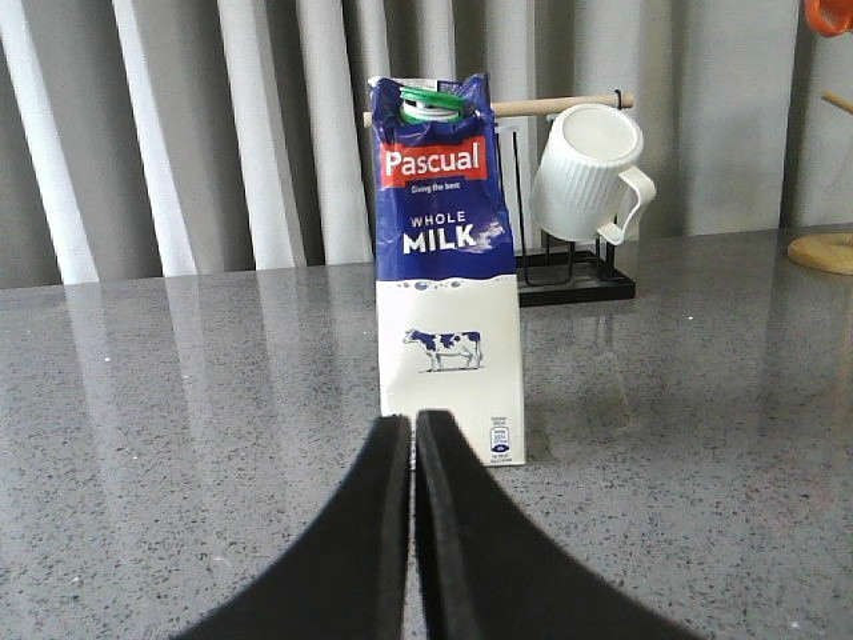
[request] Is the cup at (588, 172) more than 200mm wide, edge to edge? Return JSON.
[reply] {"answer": false}
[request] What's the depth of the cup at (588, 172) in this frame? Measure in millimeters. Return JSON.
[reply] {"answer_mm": 533}
